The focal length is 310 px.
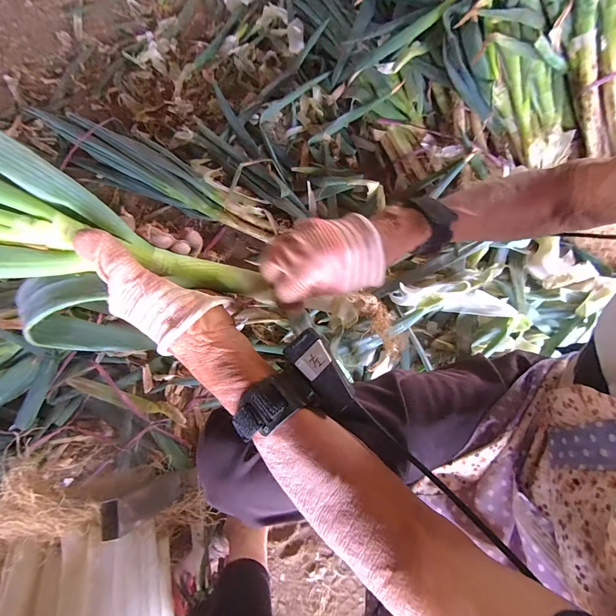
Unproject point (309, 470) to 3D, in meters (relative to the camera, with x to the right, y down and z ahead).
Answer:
(0.001, 0.116, 0.224)

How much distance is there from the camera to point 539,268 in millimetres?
718

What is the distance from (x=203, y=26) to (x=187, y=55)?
0.153 m

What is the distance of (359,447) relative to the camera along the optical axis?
24.7 cm

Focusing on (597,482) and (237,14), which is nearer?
(597,482)

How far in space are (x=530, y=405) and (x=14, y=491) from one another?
52.2 centimetres

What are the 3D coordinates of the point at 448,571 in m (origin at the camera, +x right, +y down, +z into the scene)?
(0.085, 0.159, 0.189)

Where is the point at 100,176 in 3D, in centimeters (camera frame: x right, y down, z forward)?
(-59.6, -37.6, 90.0)

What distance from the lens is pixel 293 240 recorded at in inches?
10.90

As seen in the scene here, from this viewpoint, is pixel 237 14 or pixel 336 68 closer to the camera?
pixel 336 68

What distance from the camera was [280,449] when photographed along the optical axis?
0.760ft

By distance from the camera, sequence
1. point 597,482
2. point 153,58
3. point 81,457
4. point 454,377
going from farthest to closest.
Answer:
point 153,58, point 81,457, point 454,377, point 597,482

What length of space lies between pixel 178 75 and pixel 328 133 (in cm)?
58.2

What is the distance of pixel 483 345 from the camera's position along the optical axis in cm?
66.7

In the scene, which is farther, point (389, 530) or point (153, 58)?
point (153, 58)

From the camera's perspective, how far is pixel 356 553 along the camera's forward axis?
0.208m

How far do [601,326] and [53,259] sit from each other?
1.311 feet

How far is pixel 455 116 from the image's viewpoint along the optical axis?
0.792m

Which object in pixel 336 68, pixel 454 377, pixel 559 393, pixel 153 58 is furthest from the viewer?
pixel 153 58

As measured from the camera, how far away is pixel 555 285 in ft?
2.217

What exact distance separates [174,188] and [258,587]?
2.806 feet

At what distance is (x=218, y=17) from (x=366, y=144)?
0.761 metres

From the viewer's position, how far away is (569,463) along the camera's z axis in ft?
0.744
